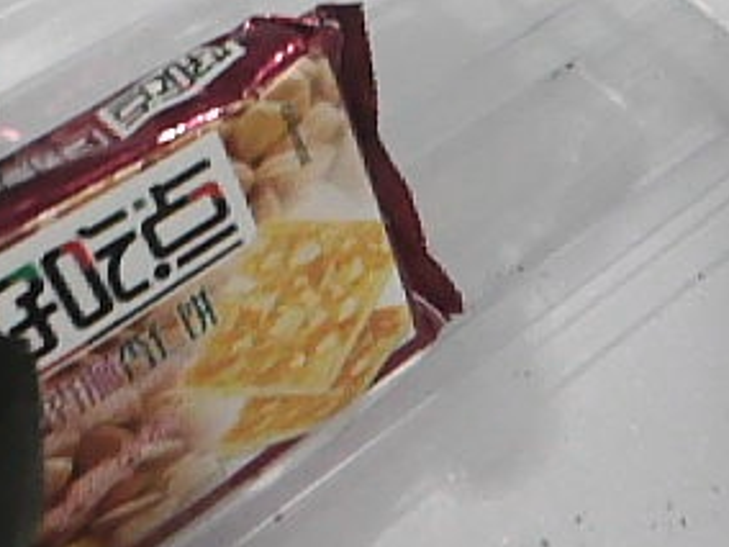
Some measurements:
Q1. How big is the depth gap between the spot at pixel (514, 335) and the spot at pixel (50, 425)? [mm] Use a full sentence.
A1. Along the optical axis, the spot at pixel (514, 335) is offset behind the spot at pixel (50, 425) by 90 mm.

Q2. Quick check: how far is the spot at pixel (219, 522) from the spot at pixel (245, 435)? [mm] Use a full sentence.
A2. Between the spot at pixel (219, 522) and the spot at pixel (245, 435), the distance is 36 mm.

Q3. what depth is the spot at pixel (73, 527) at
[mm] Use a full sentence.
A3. Seen from the camera, the spot at pixel (73, 527) lies at a depth of 338 mm.

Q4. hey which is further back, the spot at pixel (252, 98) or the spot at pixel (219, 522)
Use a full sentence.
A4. Between the spot at pixel (252, 98) and the spot at pixel (219, 522), the one lying at greater depth is the spot at pixel (219, 522).

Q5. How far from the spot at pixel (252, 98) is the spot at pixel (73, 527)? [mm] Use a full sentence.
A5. The direct distance between the spot at pixel (73, 527) and the spot at pixel (252, 98) works out to 121 mm.

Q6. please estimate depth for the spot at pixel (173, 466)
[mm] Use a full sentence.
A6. The spot at pixel (173, 466) lies at roughly 348 mm from the camera.

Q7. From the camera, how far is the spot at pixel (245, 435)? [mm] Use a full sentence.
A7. Measured from the camera, the spot at pixel (245, 435) is 360 mm away.

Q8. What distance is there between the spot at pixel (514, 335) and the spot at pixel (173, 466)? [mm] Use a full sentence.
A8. Taking depth into account, the spot at pixel (514, 335) and the spot at pixel (173, 466) are 120 mm apart.

